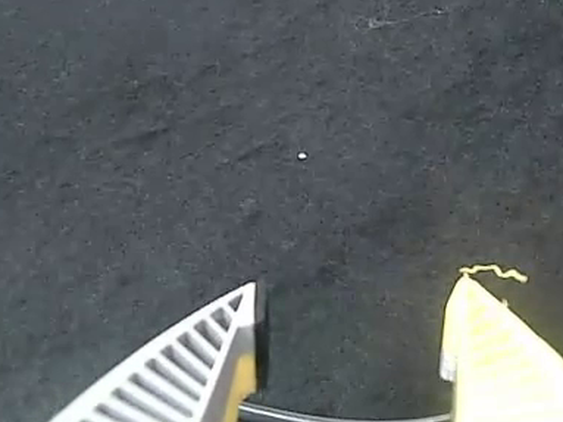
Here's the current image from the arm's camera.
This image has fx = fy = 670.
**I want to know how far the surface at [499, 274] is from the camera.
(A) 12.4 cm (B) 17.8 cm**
B

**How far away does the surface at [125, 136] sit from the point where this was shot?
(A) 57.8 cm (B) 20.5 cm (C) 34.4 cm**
B

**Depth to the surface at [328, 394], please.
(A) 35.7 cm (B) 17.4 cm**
B

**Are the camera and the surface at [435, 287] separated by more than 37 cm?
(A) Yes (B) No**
B

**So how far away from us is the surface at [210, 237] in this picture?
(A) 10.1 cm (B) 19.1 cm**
B

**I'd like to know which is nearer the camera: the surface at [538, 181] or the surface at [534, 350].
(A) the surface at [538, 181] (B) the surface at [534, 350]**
B

